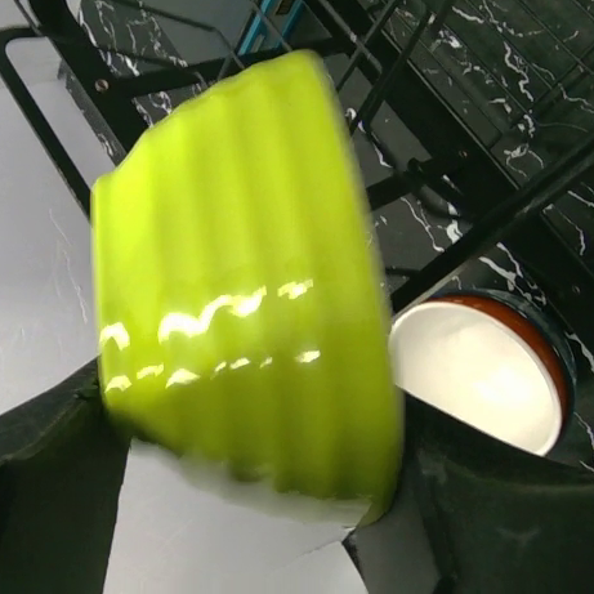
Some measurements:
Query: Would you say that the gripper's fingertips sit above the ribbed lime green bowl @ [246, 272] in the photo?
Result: No.
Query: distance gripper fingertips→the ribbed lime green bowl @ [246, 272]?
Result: Measured from the fingertips, the ribbed lime green bowl is 6 cm away.
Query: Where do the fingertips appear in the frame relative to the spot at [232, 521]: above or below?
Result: The fingertips appear above the spot at [232, 521] in the frame.
